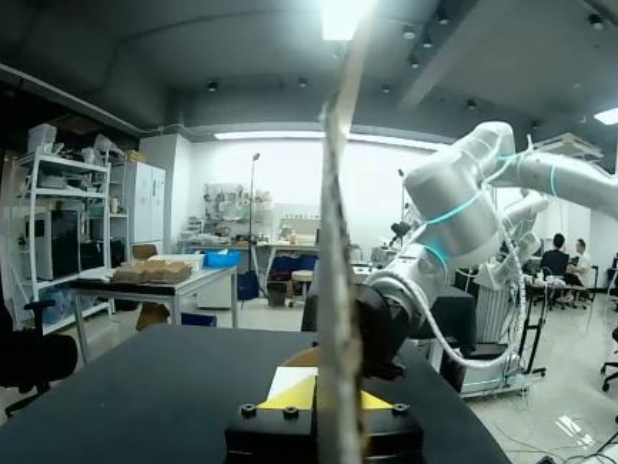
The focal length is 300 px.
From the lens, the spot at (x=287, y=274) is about 409.9 cm away.
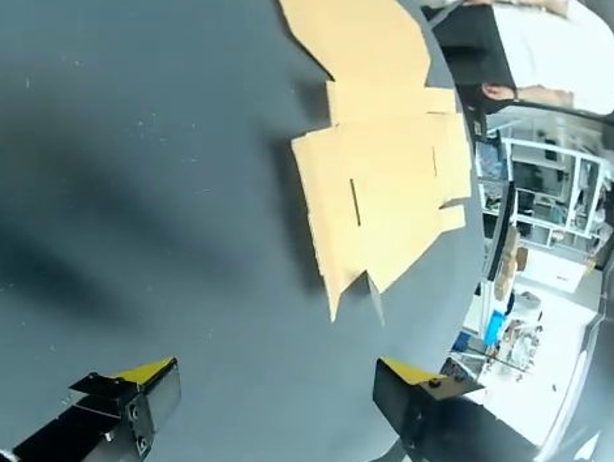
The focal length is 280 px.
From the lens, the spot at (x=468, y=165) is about 38.1 cm away.
